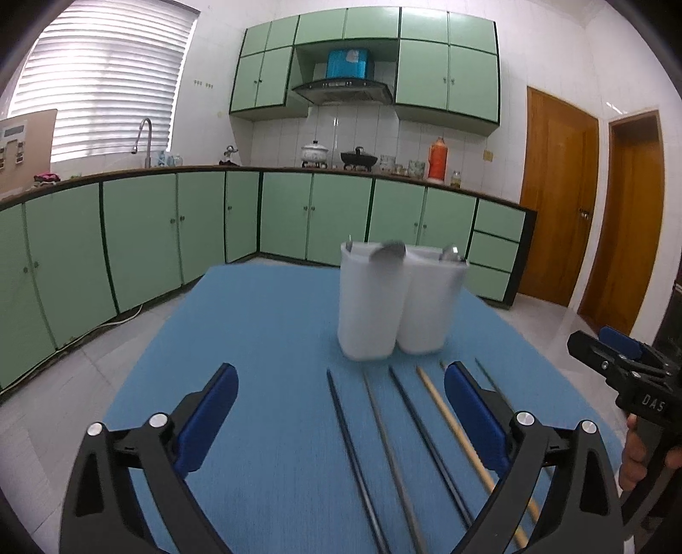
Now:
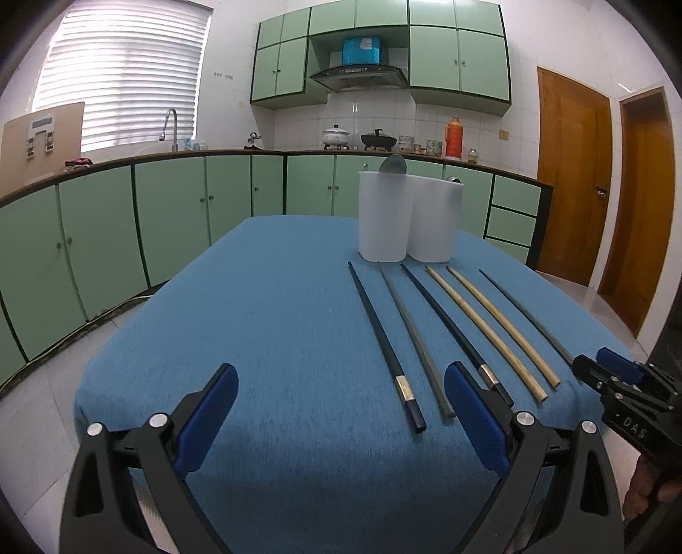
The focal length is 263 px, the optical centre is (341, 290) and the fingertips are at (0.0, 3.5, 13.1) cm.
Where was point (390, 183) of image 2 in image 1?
[381, 272]
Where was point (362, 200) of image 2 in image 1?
[346, 285]
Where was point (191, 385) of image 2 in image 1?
out of view
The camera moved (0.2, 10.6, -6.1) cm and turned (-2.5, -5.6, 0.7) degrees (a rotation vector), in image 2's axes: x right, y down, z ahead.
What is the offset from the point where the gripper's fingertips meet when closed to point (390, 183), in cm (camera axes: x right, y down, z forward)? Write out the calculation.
Match in image 1: (381, 272)
Lens distortion: too large to triangulate
Depth ~ 30.9 cm
Right of the camera ~ 6.2 cm
Down from the camera ~ -13.5 cm
Offset = (right, down, depth) - fingertips = (6.2, -13.5, 30.9) - (0.0, 3.5, 13.1) = (6.2, -17.0, 17.8) cm
If I closed now, would that point be between the fingertips? no
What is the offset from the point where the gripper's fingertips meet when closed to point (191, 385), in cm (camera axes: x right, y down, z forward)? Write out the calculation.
Match in image 1: out of view, so can't triangulate
Depth ~ 14.3 cm
Right of the camera ~ -9.8 cm
Down from the camera ~ 6.2 cm
Offset = (right, down, depth) - fingertips = (-9.8, 6.2, 14.3) - (0.0, 3.5, 13.1) = (-9.8, 2.7, 1.2) cm
If I closed now, would that point be between the fingertips? no
